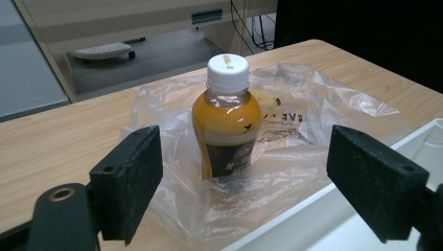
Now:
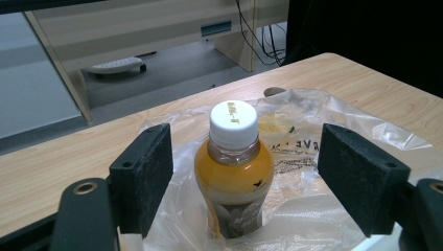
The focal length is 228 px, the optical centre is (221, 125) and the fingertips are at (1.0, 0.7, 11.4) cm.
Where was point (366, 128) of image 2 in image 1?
[344, 98]
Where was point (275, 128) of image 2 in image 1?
[263, 97]
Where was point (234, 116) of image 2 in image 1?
[229, 64]
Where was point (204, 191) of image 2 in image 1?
[200, 137]
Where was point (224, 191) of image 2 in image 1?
[218, 134]
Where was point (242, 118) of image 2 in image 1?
[236, 66]
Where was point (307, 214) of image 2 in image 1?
[290, 155]
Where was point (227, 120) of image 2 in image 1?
[223, 67]
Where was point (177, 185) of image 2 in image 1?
[174, 138]
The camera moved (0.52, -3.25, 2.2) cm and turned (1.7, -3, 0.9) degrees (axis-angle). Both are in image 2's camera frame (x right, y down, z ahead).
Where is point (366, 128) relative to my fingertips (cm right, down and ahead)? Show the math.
Same point in image 1: (344, 98)
Lens distortion: small
Corrected for the turn = (344, 98) rotated by (-1.7, 3, -0.9) degrees = (359, 102)
Shift in y = 102 - 128 = -26 px
Pixels from centre = 102 - 125 = -23 px
Depth = (focal length * move down - pixels from centre * move ahead) / shift = (228 * (-3.25) - (-23) * 2.2) / (-26) = (-741 - (-50.6)) / (-26) = -690.4 / (-26) = 26.6 cm
Right of the camera ≈ 17.1 cm
Down from the camera ≈ 0.3 cm
Offset = (right, down, depth) - fingertips = (17.1, 0.3, 26.6) - (1.0, 0.7, 11.4) = (16.1, -0.4, 15.2) cm
If I closed now, would that point be between the fingertips? no
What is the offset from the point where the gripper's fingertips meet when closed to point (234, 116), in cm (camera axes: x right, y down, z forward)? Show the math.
Same point in image 1: (229, 64)
Lens distortion: small
Corrected for the turn = (229, 64) rotated by (-1.7, 3, -0.9) degrees = (240, 71)
Shift in y = 71 - 116 = -45 px
Pixels from centre = 71 - 125 = -54 px
Depth = (focal length * move down - pixels from centre * move ahead) / shift = (228 * (-3.25) - (-54) * 2.2) / (-45) = (-741 - (-118.8)) / (-45) = -622.2 / (-45) = 13.8 cm
Right of the camera = (x - centre x) * depth / focal length = (234 - 221) * 13.8 / 228 = 0.8 cm
Down from the camera = (y - centre y) * depth / focal length = (116 - 125) * 13.8 / 228 = -0.5 cm
Offset = (right, down, depth) - fingertips = (0.8, -0.5, 13.8) - (1.0, 0.7, 11.4) = (-0.2, -1.2, 2.4) cm
If I closed now, would that point be between the fingertips? no
